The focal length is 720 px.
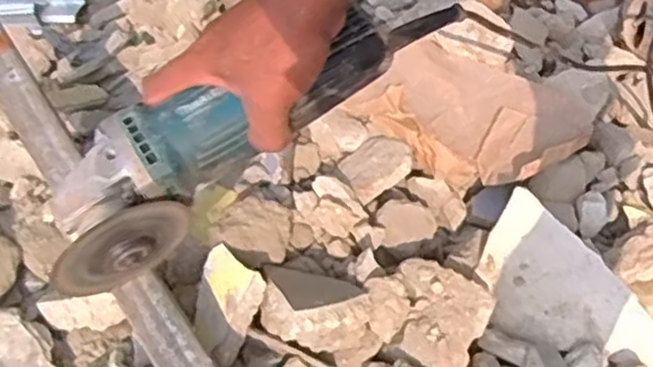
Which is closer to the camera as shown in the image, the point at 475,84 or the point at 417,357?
the point at 417,357

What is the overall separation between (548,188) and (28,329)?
45.5 cm

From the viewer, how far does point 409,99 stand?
0.75 meters

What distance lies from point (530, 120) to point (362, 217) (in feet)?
0.68

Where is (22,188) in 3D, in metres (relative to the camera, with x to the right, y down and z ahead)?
(-0.267, 0.003, 0.644)

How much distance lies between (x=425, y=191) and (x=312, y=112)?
0.26 metres

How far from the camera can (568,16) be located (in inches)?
37.05

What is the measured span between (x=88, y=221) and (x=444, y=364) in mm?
269

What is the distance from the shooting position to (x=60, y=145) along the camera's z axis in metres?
0.52

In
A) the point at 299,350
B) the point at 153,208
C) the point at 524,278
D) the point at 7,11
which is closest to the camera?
the point at 153,208

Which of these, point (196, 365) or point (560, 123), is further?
point (560, 123)

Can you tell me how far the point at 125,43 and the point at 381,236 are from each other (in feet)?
1.17

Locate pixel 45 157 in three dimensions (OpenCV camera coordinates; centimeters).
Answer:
(-19.9, -1.9, 51.8)

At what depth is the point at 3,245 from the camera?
1.947 ft

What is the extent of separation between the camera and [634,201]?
26.35 inches

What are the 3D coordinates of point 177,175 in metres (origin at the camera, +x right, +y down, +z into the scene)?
(-0.090, -0.005, 0.440)

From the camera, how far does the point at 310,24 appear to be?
40.9cm

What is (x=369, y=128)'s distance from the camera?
74.4cm

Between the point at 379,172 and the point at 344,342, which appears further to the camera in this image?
the point at 379,172

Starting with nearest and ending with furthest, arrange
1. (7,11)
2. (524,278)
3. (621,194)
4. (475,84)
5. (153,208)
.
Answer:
(153,208), (524,278), (621,194), (475,84), (7,11)

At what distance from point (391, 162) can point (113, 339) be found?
0.962 feet

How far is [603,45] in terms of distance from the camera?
906mm

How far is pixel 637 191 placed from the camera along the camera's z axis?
672 millimetres
